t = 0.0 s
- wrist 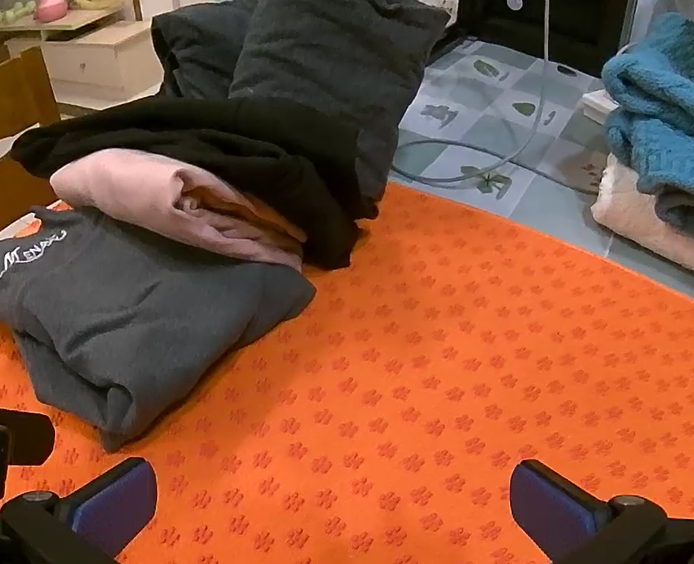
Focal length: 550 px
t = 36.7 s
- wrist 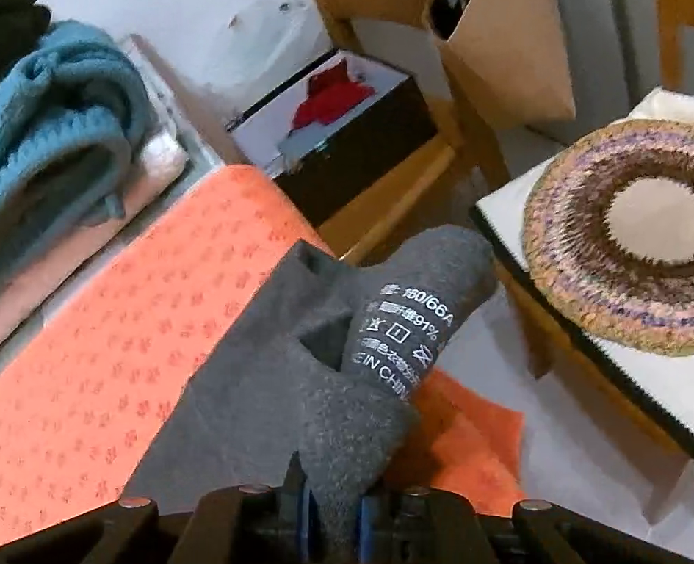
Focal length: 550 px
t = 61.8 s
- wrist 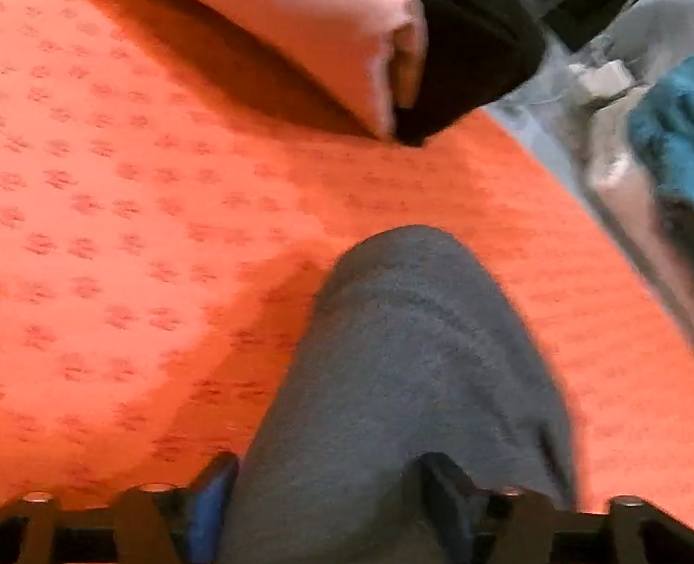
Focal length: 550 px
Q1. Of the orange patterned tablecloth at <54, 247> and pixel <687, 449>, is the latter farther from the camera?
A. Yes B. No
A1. A

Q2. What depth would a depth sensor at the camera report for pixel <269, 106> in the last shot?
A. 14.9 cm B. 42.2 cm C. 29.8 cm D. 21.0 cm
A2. C

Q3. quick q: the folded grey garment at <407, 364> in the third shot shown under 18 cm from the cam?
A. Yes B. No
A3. A

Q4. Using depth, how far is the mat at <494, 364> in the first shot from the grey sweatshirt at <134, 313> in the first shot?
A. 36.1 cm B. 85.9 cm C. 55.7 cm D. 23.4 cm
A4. D

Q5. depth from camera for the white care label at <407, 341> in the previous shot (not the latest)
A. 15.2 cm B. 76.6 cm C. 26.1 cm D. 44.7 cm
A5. A

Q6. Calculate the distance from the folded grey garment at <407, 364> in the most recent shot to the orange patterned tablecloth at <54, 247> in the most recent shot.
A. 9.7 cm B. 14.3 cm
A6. B

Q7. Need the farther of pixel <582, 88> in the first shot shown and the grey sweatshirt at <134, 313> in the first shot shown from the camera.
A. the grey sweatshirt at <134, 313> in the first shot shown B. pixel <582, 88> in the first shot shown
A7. B

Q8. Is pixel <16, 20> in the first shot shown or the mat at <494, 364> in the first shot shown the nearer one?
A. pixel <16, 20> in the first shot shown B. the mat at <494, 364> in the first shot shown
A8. B

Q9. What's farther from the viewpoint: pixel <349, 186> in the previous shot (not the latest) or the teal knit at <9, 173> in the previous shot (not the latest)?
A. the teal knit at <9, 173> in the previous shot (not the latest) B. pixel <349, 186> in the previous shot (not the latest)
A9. B

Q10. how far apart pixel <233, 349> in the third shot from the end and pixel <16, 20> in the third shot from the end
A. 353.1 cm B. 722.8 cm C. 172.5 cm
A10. A

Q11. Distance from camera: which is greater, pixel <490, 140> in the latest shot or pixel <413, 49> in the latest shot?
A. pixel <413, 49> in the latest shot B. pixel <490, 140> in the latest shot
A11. B

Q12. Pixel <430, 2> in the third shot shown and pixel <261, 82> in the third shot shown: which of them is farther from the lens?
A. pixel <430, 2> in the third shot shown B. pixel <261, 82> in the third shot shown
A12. B

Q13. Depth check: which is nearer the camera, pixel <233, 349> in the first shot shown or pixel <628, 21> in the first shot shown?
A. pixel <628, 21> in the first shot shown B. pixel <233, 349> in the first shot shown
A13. B

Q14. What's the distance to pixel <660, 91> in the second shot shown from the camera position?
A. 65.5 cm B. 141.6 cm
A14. A

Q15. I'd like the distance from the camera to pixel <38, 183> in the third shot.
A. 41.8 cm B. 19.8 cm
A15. B

